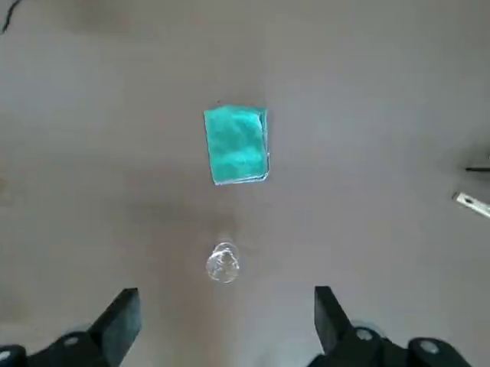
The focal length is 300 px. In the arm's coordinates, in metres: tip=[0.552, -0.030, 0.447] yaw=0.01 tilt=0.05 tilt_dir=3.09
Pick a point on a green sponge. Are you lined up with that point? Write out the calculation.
Green sponge: at (235, 128)
Where the gripper would land: (253, 186)
Offset right in the image: about -0.033 m
Offset up in the image: about 0.116 m
Image right, in the arm's axes = (cos(yaw), sin(yaw)) = (cos(0.01), sin(0.01)) = (1.000, 0.010)
Image up, in the arm's axes = (-sin(yaw), cos(yaw)) = (-0.010, 1.000)
Move = offset right * image right + offset up * image up = -0.033 * (1.000, 0.010) + 0.116 * (-0.010, 1.000) = (-0.034, 0.116) m
Goal = tip + move = (0.552, -0.030) + (-0.034, 0.116) = (0.518, 0.086) m
Distance to move = sqrt((-0.034)^2 + 0.116^2) = 0.121 m
Lined up (within 0.02 m)? 0.121 >= 0.02, so no
